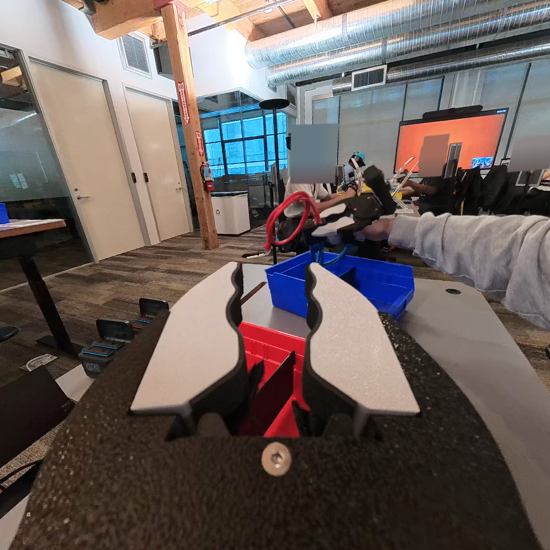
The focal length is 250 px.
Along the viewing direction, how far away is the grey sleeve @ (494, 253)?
45.4 cm.

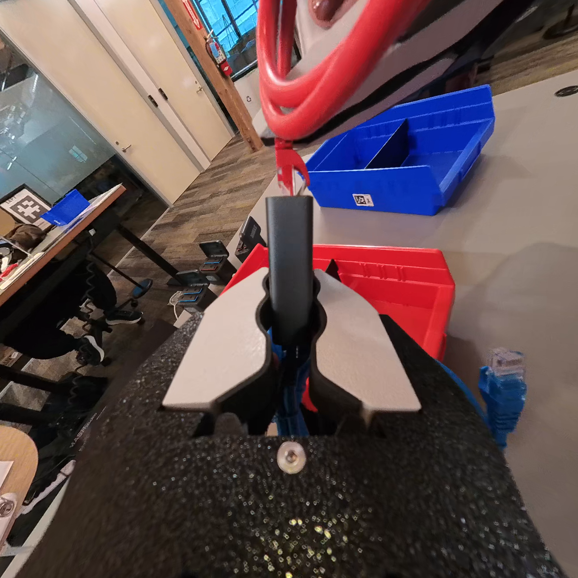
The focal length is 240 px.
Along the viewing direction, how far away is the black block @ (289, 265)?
9.1 cm.

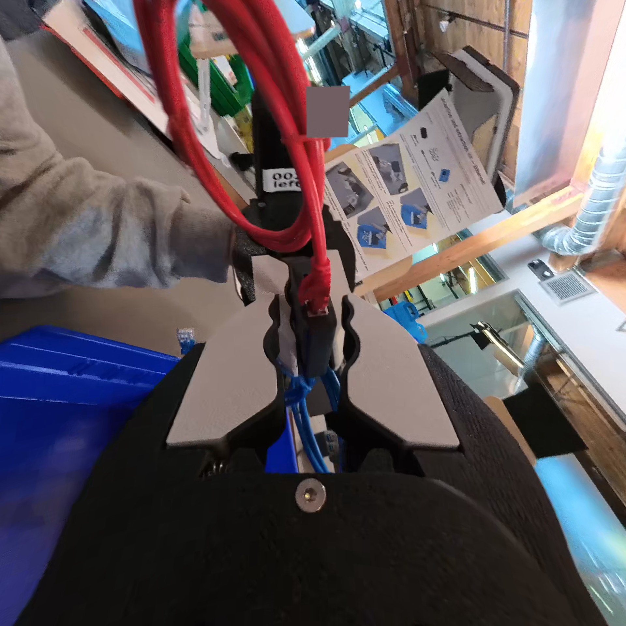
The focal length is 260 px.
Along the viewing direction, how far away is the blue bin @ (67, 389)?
23.3 cm.

